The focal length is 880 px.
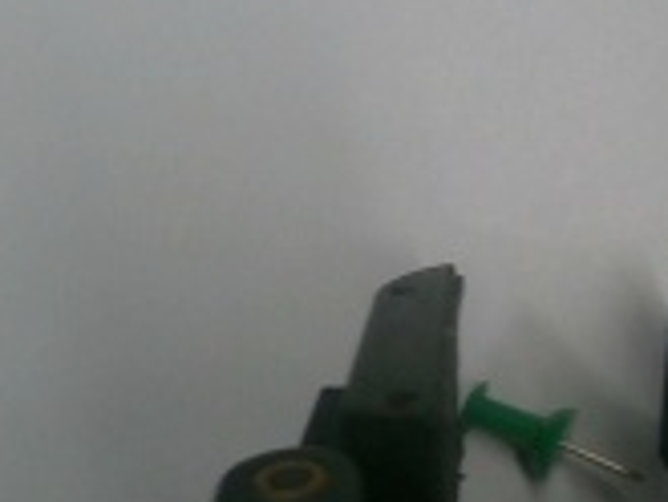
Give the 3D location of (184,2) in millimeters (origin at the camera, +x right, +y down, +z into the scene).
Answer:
(-21, -37, 140)

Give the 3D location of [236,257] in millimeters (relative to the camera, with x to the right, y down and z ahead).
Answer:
(-13, 1, 124)

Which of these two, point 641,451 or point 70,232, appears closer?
point 641,451

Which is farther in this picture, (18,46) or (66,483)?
(18,46)

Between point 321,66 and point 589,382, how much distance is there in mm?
60

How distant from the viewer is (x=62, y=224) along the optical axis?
0.132m

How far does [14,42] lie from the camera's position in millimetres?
143

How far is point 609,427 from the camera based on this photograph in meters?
0.106

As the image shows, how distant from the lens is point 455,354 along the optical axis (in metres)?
0.087

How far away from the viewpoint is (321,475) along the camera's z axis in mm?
67

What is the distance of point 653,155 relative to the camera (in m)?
0.116

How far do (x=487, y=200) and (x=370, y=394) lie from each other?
0.175 feet

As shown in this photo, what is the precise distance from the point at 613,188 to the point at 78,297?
74 millimetres

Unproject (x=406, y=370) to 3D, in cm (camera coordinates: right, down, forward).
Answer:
(0.7, 1.0, 7.6)

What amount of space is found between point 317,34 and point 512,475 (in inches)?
2.74

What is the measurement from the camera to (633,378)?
107mm

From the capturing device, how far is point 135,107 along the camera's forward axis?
135 millimetres

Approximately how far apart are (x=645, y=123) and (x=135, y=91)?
74 mm

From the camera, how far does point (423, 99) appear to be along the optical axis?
126 millimetres

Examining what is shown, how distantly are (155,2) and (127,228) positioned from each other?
3.6 centimetres
